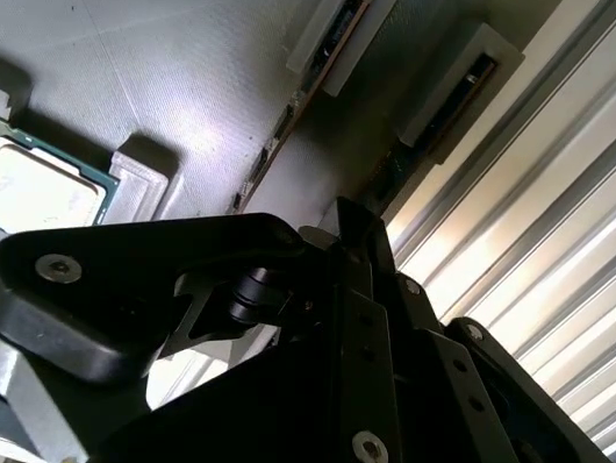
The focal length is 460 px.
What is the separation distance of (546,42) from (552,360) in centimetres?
14.1

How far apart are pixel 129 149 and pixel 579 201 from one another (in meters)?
0.157

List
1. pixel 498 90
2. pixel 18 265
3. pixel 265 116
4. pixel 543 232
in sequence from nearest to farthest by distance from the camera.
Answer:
pixel 18 265, pixel 498 90, pixel 265 116, pixel 543 232

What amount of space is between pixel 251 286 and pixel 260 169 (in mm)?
55

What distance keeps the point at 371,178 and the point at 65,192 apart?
98 millimetres

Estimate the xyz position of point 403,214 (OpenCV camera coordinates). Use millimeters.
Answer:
(35, -6, 167)

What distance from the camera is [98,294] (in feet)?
0.245

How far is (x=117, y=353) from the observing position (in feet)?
0.226

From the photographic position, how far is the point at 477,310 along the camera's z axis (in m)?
0.190

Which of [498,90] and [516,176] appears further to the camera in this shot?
[516,176]

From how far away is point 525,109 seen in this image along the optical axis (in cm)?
14.9

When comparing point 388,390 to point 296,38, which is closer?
point 388,390

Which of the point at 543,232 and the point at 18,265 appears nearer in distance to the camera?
the point at 18,265

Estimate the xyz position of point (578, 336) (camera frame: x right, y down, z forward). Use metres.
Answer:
(0.122, 0.047, 0.198)

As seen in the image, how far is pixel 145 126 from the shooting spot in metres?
0.147

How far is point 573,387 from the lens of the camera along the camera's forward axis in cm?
21.5

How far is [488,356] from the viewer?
0.104 metres

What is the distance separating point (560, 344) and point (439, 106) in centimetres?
13.9

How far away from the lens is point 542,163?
15.8cm

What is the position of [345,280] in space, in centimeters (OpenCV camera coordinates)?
(0.9, 1.1, 10.3)

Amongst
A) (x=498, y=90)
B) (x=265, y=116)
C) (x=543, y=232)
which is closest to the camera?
(x=498, y=90)

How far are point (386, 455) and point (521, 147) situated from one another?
128mm

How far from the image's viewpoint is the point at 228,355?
0.594ft
